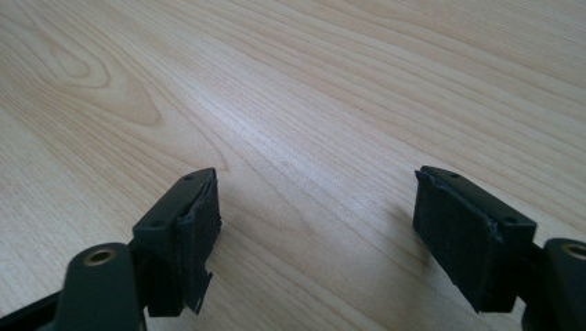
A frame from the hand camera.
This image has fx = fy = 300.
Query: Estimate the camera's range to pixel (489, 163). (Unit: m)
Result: 0.118 m
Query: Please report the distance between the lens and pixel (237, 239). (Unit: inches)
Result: 4.0 in
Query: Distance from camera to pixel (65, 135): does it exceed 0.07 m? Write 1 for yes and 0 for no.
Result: 1
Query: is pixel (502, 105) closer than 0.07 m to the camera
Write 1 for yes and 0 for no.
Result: 0
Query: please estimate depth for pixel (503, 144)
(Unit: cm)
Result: 12.3 cm
